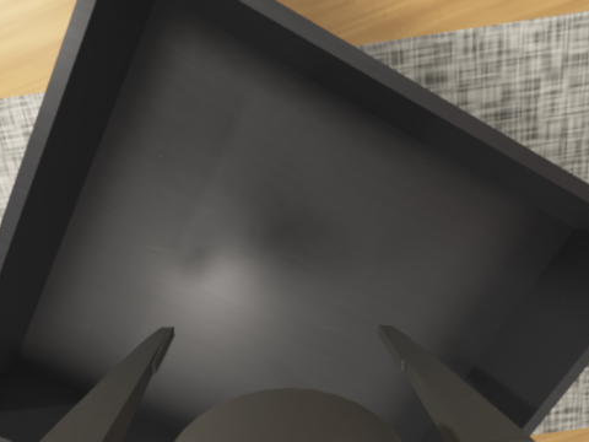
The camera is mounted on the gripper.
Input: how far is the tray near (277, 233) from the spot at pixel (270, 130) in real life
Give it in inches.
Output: It comes to 2.4 inches.
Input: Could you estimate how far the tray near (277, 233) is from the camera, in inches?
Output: Its depth is about 7.0 inches.
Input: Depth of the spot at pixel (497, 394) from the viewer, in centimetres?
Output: Depth: 19.2 centimetres.
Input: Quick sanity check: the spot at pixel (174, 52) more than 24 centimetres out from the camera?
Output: no
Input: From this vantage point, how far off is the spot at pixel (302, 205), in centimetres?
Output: Depth: 17.6 centimetres.
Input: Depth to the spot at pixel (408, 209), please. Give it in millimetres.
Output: It's roughly 184 millimetres from the lens.
